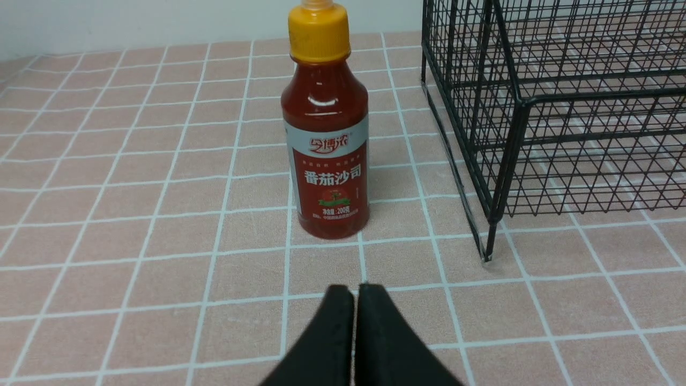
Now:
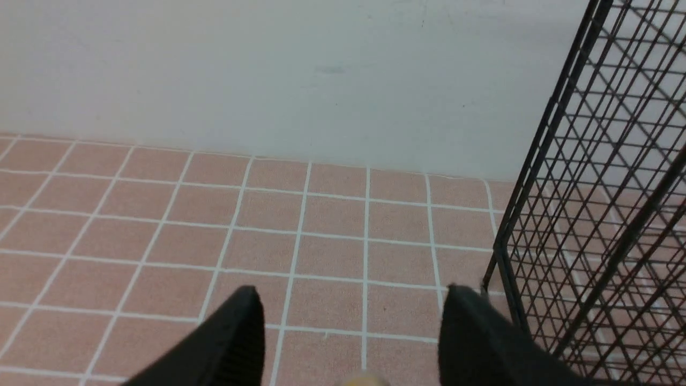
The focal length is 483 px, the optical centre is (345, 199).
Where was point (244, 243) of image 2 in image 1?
[258, 84]
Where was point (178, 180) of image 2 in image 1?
[204, 60]
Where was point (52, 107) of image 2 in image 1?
[106, 24]
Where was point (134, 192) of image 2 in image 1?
[176, 69]
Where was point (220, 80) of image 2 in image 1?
out of view
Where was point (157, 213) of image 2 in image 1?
[195, 78]
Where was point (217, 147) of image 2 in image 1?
[226, 38]
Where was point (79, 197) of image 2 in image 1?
[139, 77]
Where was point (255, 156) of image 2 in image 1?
[255, 40]
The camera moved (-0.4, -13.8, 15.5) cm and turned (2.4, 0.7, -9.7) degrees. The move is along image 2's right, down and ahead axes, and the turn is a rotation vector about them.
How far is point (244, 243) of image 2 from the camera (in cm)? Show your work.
In image 1: (258, 84)
Lens distortion: small
Corrected for the turn = (258, 84) rotated by (-2.4, -0.7, 9.7) degrees = (272, 92)
Disparity in y = 92 − 243 = -151 px
Pixels from centre = 92 − 199 = -107 px
Depth = (focal length × move down − pixels from centre × move ahead) / disparity = (483 × (-13.8) − (-107) × 15.5) / (-151) = (-6665.4 − (-1658.5)) / (-151) = -5006.9 / (-151) = 33.2 cm
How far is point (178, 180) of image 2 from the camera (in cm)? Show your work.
In image 1: (204, 60)
Lens distortion: small
Corrected for the turn = (204, 60) rotated by (-2.4, -0.7, 9.7) degrees = (223, 59)
Disparity in y = 59 − 180 = -121 px
Pixels from centre = 59 − 199 = -140 px
Depth = (focal length × move down − pixels from centre × move ahead) / disparity = (483 × (-13.8) − (-140) × 15.5) / (-121) = (-6665.4 − (-2170)) / (-121) = -4495.4 / (-121) = 37.2 cm
